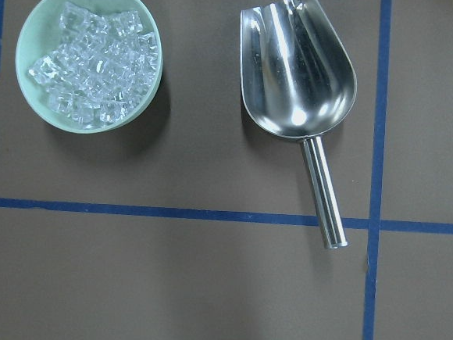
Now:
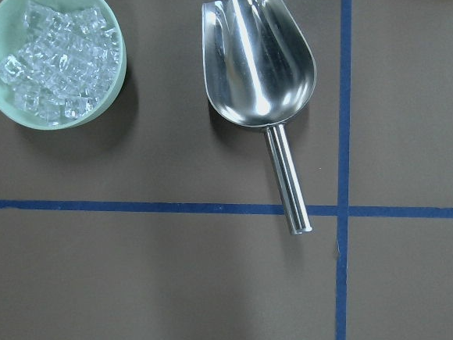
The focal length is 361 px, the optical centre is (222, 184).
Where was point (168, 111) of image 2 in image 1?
[200, 117]
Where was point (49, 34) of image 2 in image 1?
[85, 36]
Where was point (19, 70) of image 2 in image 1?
[54, 71]
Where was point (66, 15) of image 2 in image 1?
[103, 17]
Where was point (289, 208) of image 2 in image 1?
[325, 221]
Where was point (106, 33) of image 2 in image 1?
[143, 37]
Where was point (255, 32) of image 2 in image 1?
[293, 40]
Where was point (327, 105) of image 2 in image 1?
[362, 117]
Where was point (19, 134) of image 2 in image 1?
[50, 135]
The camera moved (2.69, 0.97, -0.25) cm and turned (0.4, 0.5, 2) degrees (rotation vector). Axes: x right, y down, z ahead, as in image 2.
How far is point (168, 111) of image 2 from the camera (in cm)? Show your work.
Match in image 1: (200, 117)
Lens distortion: small
Corrected for the turn = (200, 117) rotated by (-0.4, -0.5, -2) degrees = (195, 120)
Parallax in x = 195 - 168 = 27 px
Pixels from centre = 195 - 222 = -27 px
Depth = (focal length × move right - pixels from centre × move ahead) / parallax = (361 × 2.69 - (-27) × (-0.25)) / 27 = (971.09 - 6.75) / 27 = 964.34 / 27 = 35.7 cm
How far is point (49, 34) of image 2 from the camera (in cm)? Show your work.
Match in image 1: (85, 36)
Lens distortion: small
Corrected for the turn = (85, 36) rotated by (-0.4, -0.5, -2) degrees = (77, 43)
Parallax in x = 77 - 49 = 28 px
Pixels from centre = 77 - 222 = -145 px
Depth = (focal length × move right - pixels from centre × move ahead) / parallax = (361 × 2.69 - (-145) × (-0.25)) / 28 = (971.09 - 36.25) / 28 = 934.84 / 28 = 33.4 cm
